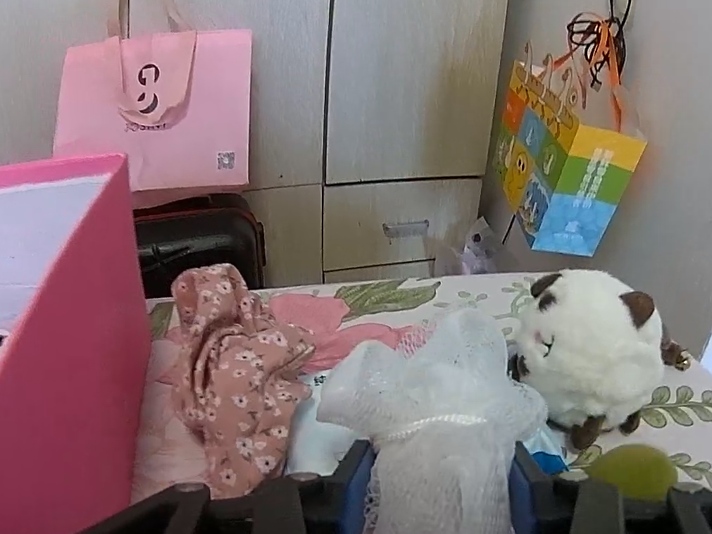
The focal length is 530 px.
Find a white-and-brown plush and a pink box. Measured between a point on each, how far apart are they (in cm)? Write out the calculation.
White-and-brown plush: pixel (594, 342), depth: about 21.9 cm
Pink box: pixel (34, 244), depth: about 21.5 cm
Difference in the image plane: about 28.3 cm
Depth difference = 21.9 - 21.5 = 0.4 cm
Straight-line distance = sqrt(difference in the image plane^2 + depth difference^2) = sqrt(28.3^2 + 0.4^2) = 28.3 cm
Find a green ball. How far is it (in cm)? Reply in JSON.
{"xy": [644, 473], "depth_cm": 18.9}
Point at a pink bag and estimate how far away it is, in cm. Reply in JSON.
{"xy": [167, 101], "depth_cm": 64.9}
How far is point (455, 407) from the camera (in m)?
0.141
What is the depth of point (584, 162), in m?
0.623
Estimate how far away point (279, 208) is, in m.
0.940
